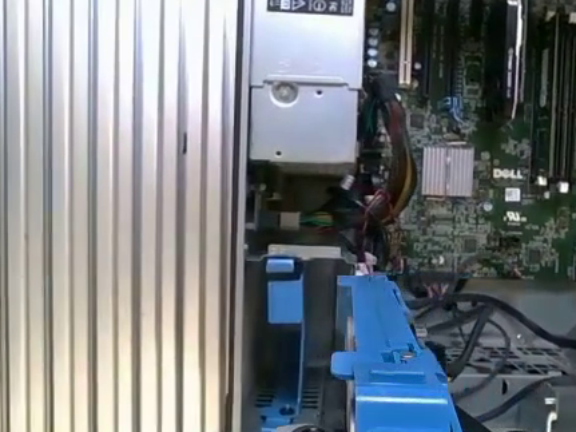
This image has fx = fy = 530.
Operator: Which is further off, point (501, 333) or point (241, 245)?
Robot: point (501, 333)
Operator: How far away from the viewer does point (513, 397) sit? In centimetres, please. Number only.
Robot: 36
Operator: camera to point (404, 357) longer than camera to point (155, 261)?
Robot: no
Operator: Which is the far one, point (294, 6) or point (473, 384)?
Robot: point (473, 384)
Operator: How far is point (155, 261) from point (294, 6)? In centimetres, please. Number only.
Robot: 28
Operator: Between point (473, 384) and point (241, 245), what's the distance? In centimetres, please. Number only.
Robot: 21
